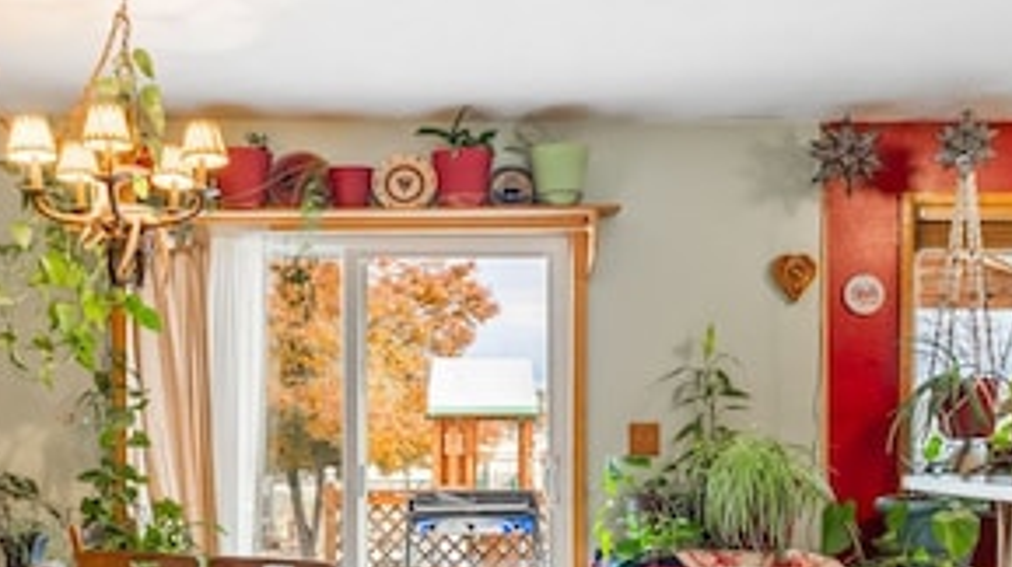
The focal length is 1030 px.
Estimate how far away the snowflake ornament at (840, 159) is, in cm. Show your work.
Opposite edges: (807, 154), (881, 154)
Actual size: about 28.0 cm
Size in the image = 881 - 807 = 74 px
Distance = focal length * actual size / size in the image = 1030 * 28.0 / 74 = 389.7 cm
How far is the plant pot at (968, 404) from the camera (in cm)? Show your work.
Opposite edges: (968, 378), (968, 439)
Actual size: about 22.7 cm
Size in the image = 439 - 378 = 61 px
Distance = focal length * actual size / size in the image = 1030 * 22.7 / 61 = 383.3 cm
